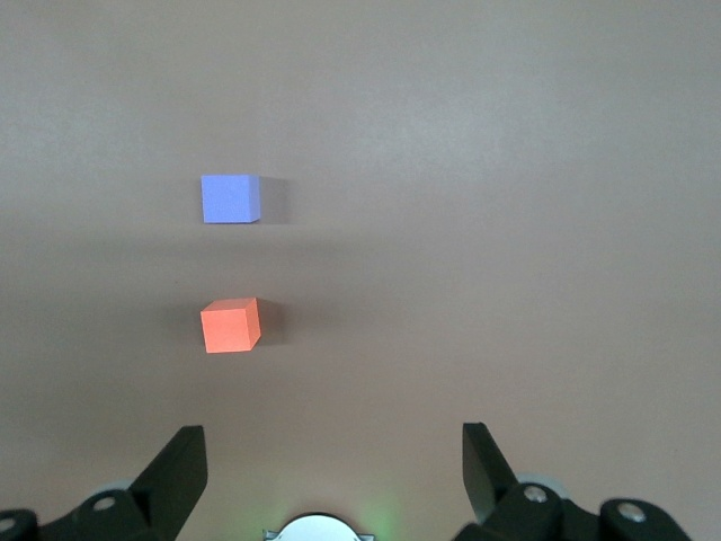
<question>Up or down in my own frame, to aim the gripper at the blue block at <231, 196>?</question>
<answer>up</answer>
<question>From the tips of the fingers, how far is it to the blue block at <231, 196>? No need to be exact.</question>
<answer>45 cm</answer>
